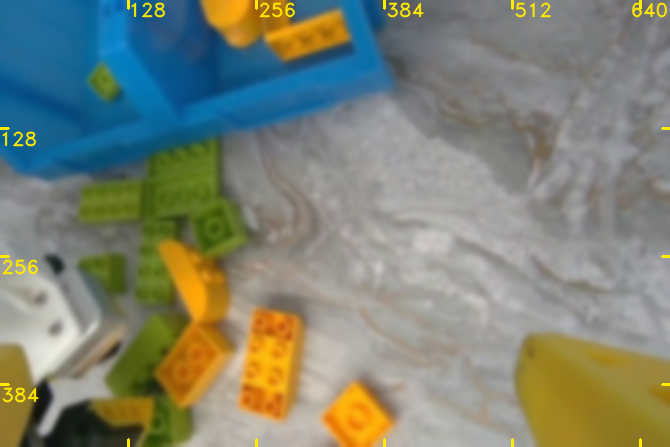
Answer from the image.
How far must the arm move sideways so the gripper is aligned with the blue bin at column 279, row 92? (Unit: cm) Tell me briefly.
0.7 cm right, more or less.
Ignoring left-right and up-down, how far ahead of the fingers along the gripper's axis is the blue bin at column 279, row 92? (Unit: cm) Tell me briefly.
Estimated 23.6 cm.
